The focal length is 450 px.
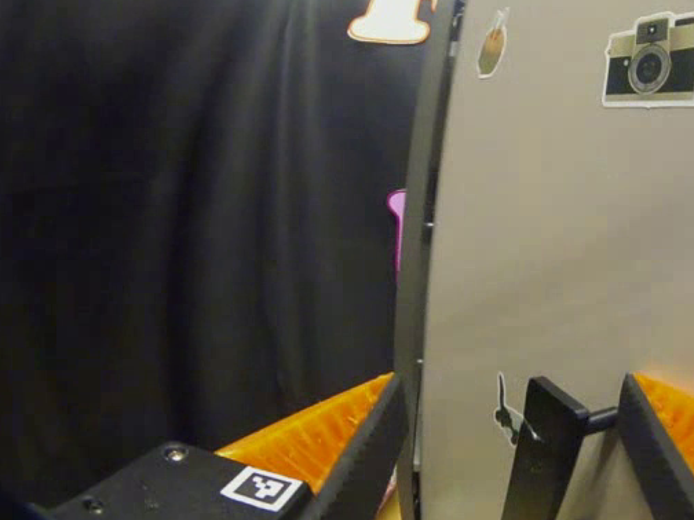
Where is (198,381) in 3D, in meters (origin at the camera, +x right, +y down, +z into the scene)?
(-0.303, 0.265, 0.795)

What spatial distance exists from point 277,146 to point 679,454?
868 mm

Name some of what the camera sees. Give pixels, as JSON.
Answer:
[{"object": "black handle", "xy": [540, 472]}]

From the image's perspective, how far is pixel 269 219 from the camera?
34.53 inches

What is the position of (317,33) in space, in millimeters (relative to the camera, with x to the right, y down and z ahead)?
(-102, -530, 837)

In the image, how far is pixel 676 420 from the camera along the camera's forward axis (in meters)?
0.094

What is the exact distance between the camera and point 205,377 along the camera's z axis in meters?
0.805

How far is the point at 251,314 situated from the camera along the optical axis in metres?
0.860

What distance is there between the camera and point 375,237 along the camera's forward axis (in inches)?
36.51

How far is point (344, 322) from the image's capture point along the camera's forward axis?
0.946 meters

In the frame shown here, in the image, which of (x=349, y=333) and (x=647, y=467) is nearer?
(x=647, y=467)

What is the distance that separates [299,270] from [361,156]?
295 mm

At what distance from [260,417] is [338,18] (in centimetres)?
95.9

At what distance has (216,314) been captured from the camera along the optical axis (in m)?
0.817

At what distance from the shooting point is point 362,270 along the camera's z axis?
93.6cm

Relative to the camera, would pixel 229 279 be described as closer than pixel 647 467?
No

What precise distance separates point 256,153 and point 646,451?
83.8 centimetres
